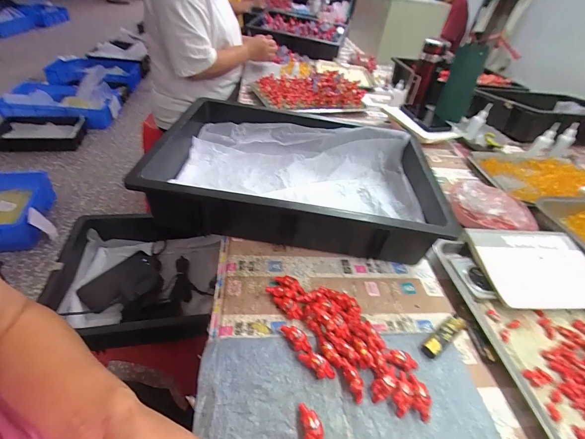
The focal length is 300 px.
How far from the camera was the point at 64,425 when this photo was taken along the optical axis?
0.232m

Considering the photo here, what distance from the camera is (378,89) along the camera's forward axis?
1103 millimetres

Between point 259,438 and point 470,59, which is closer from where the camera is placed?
point 259,438

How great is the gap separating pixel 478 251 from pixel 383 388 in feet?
0.958

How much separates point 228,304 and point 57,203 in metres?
1.531

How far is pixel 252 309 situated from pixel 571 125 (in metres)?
0.928

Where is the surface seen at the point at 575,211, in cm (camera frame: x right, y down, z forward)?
(56.2, -1.6, 59.5)

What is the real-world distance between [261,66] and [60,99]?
6.192 feet

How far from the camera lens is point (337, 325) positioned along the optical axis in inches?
13.91

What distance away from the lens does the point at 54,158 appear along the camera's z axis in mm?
1709

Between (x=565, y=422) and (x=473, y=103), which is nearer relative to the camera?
(x=565, y=422)

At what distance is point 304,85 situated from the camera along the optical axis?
3.208ft

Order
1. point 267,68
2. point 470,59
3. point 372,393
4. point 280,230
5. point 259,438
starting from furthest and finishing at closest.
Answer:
point 267,68
point 470,59
point 280,230
point 372,393
point 259,438

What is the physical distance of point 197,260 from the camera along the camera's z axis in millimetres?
759

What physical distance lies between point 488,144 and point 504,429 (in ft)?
2.238

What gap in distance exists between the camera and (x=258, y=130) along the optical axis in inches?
24.37

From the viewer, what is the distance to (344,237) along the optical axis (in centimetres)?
43.4

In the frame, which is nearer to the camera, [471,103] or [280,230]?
[280,230]

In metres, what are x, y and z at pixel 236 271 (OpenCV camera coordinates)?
(-0.078, 0.073, 0.415)

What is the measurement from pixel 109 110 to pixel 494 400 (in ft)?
9.347

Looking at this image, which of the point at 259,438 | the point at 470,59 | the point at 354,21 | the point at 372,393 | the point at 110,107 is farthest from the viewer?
the point at 110,107

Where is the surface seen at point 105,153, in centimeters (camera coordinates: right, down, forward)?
(-114.1, -40.2, 182.8)

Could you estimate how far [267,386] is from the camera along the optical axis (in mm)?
308
